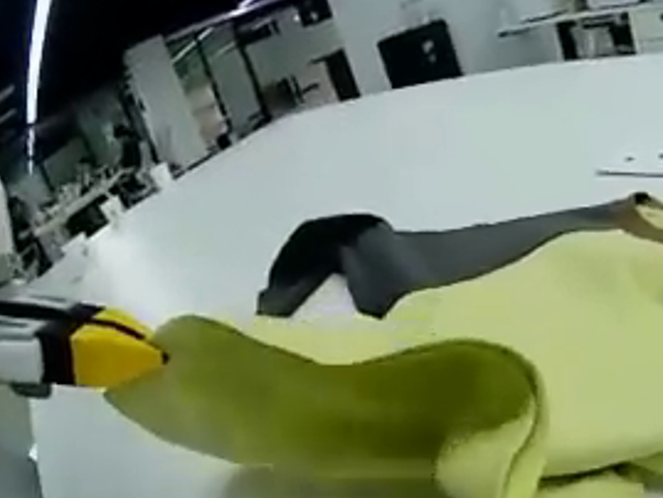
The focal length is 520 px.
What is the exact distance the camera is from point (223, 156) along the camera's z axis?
5.743 feet

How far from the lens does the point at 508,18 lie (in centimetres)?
243.5

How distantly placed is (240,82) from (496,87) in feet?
18.524

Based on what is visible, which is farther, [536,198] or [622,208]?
[536,198]

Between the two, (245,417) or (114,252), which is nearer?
(245,417)

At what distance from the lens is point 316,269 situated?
490 mm

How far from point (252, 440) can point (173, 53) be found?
6409mm

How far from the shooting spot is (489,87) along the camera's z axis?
40.82 inches

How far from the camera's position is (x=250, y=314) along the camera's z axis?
0.498 m

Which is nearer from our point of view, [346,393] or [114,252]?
[346,393]

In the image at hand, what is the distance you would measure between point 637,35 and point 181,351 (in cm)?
231.3

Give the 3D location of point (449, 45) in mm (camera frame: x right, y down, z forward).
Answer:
(564, -1079, 2543)

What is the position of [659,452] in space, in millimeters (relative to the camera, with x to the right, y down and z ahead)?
(133, 87, 173)

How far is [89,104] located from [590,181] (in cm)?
630.4

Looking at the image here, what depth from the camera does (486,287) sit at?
1.150ft

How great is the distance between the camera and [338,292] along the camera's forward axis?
0.456 m

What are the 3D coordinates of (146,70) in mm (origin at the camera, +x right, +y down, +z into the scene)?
(-2334, -2090, 5732)

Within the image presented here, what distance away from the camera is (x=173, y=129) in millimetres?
5947

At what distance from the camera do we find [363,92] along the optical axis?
326.4cm

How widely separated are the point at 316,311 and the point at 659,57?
0.850 metres

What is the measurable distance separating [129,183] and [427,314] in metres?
5.166

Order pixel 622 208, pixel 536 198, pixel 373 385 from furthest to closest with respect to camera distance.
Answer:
pixel 536 198, pixel 622 208, pixel 373 385

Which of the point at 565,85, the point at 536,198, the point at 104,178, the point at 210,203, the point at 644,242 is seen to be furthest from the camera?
the point at 104,178
